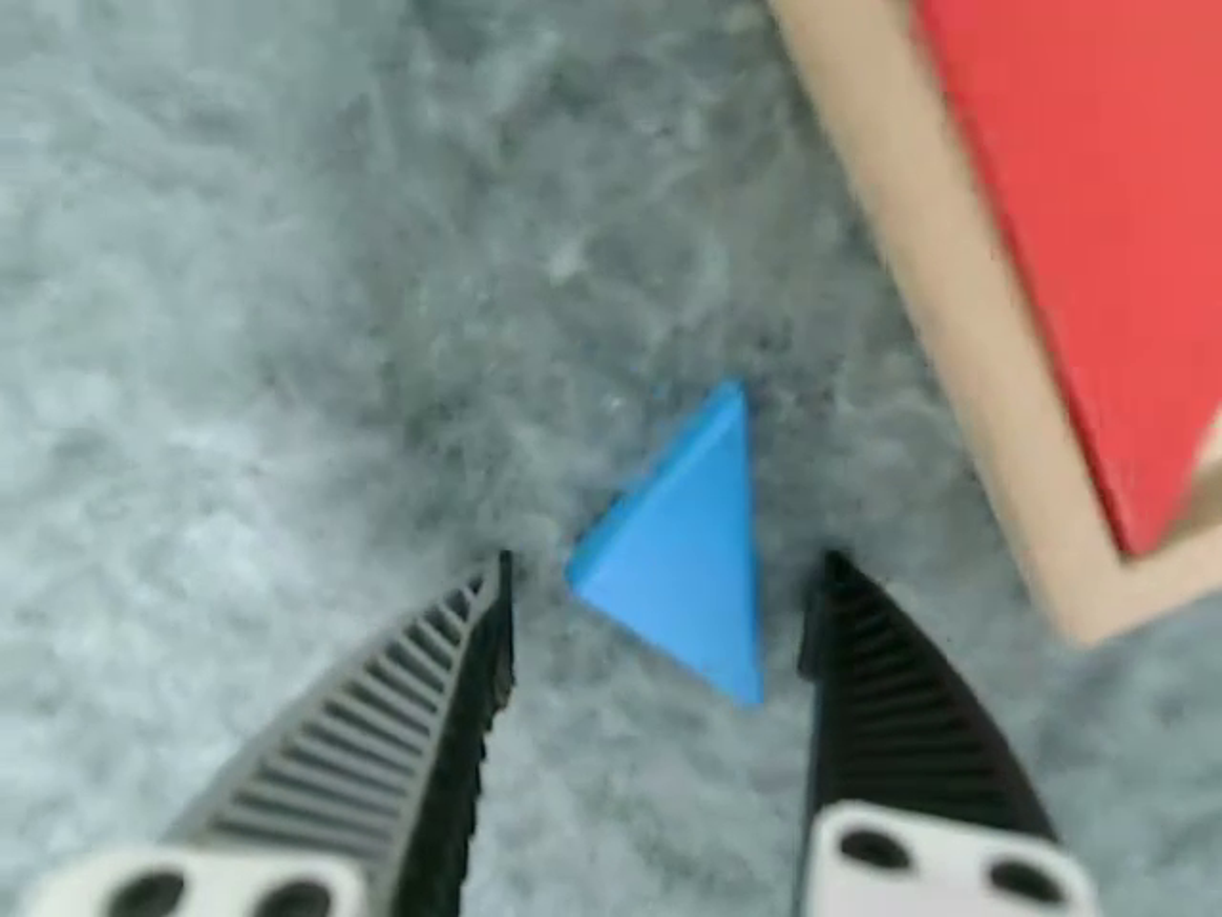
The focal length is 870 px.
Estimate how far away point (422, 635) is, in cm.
10.3
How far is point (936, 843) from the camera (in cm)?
7.2
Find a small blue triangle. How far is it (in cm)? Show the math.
Position in the image: (686, 554)
Edge pixels: (574, 550), (755, 541)
Span in the image = √((755 - 574)² + (550 - 541)²) = 181 px
Actual span ≈ 2.5 cm
Distance = focal length × actual span / span in the image = 870 × 2.5 / 181 = 12.0 cm
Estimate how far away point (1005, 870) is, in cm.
7.1
